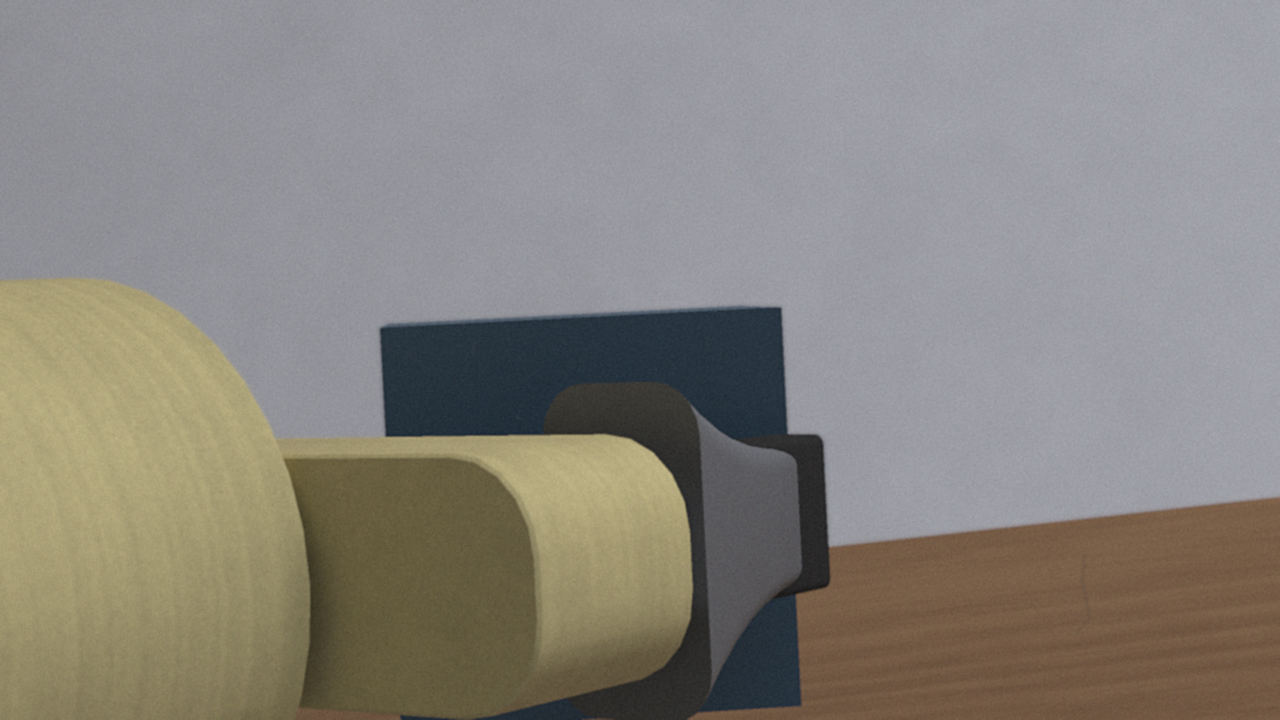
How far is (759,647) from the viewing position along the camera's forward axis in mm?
373

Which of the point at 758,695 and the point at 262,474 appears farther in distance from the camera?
the point at 758,695

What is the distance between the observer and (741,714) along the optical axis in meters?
0.518

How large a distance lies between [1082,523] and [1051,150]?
0.836m

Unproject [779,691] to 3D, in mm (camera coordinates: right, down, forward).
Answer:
(19, 45, 373)

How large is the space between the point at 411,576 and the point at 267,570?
1.5 cm

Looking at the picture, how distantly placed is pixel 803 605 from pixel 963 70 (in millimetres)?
876

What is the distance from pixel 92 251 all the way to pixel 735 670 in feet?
3.275

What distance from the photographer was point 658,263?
1.324 meters

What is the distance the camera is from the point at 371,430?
1.285 meters

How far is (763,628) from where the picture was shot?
14.69 inches

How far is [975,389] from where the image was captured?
1.294 metres

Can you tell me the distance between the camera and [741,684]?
37.3 cm

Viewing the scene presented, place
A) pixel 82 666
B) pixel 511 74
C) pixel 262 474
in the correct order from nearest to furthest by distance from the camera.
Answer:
pixel 82 666 → pixel 262 474 → pixel 511 74

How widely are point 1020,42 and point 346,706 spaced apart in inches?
44.02

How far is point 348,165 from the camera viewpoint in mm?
1348

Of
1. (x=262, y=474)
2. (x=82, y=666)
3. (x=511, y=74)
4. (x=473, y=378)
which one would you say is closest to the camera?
(x=82, y=666)

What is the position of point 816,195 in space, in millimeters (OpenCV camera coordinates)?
(86, -80, 1341)

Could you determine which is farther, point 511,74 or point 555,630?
point 511,74

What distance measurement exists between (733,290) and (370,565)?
3.355 feet

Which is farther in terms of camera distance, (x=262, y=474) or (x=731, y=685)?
(x=731, y=685)

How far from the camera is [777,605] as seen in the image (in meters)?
0.373

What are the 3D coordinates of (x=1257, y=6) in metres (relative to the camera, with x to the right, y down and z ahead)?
(0.312, -0.179, 1.389)
